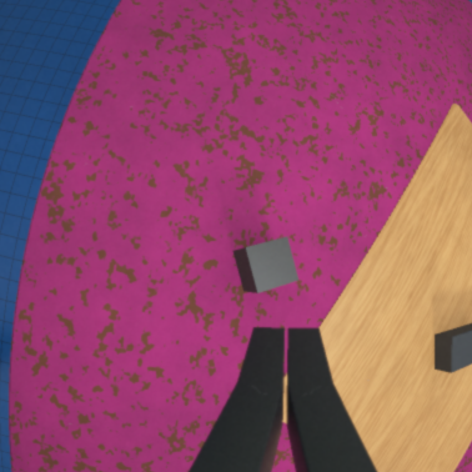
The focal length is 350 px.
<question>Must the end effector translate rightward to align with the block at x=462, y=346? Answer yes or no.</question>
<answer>Yes</answer>
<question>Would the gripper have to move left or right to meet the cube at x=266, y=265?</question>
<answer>Left</answer>
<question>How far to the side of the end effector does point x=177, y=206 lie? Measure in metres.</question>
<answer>Left by 0.085 m</answer>
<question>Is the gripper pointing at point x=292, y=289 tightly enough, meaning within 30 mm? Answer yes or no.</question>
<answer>No</answer>
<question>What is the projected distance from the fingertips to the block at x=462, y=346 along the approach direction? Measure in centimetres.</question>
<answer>18.5 cm</answer>
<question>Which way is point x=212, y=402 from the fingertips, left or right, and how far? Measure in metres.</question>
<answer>Left by 0.058 m</answer>
